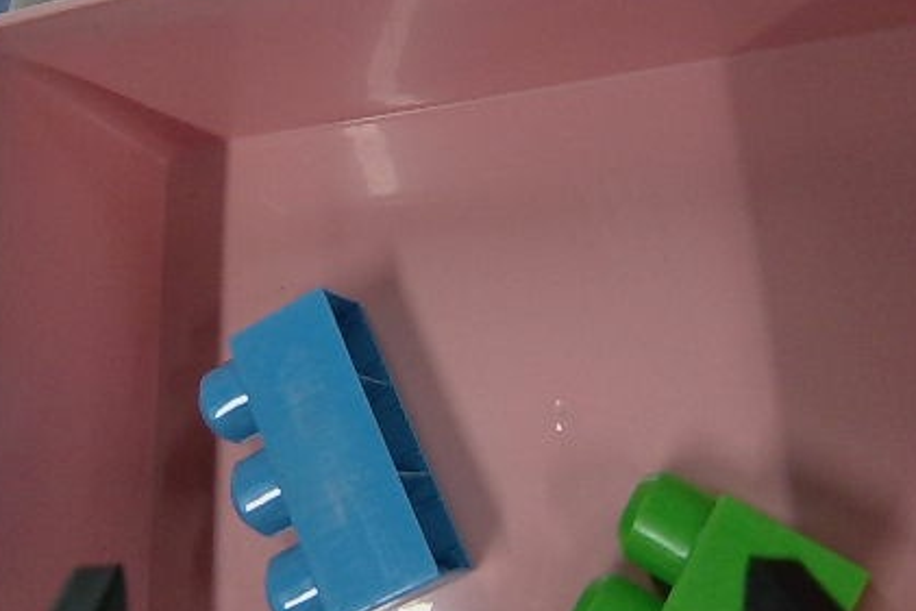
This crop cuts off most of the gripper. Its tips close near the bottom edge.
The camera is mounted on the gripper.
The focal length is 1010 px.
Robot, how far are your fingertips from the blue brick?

Distance is 14 cm.

